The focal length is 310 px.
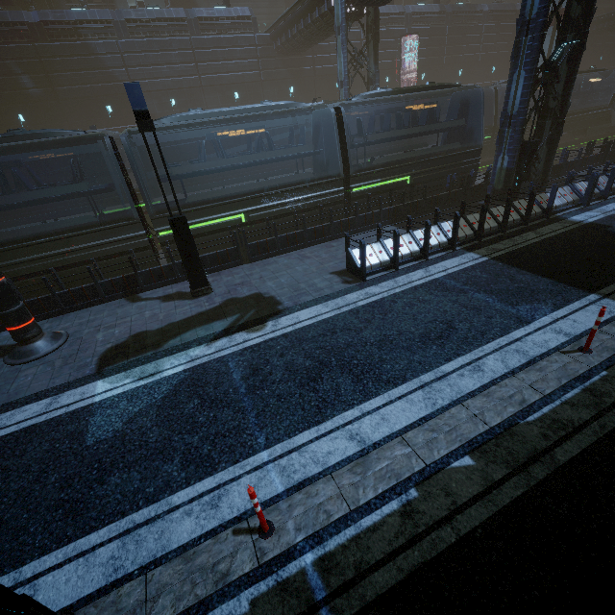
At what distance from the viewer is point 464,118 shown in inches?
595

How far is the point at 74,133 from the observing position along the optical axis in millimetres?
9992

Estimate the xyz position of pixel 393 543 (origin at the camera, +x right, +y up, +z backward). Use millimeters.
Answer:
(1018, -2792, -3639)

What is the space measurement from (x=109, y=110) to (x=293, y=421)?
34.2 meters

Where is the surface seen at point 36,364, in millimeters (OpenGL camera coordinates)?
(-6773, -1426, -7672)

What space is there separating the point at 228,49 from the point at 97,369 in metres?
33.8

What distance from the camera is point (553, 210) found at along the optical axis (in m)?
12.2

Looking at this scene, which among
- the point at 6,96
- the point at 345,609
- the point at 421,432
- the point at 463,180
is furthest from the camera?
the point at 6,96

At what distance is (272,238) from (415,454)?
29.9 ft

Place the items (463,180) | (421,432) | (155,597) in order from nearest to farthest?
1. (155,597)
2. (421,432)
3. (463,180)

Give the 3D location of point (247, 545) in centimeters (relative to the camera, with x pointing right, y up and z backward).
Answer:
(-74, -293, -378)

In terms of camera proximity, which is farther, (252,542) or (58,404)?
(58,404)

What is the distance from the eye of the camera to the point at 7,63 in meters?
23.7

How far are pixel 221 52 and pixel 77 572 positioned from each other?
122 feet

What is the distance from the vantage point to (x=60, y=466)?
5.08 m

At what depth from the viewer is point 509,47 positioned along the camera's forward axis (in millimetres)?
41250

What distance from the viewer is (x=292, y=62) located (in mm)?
31562

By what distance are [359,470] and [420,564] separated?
4.01 feet

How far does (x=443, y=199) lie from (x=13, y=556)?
16.8 meters

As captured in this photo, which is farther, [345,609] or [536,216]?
[536,216]

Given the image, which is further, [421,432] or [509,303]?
[509,303]

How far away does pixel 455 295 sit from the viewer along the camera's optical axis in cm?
809

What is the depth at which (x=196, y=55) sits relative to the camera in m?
28.2
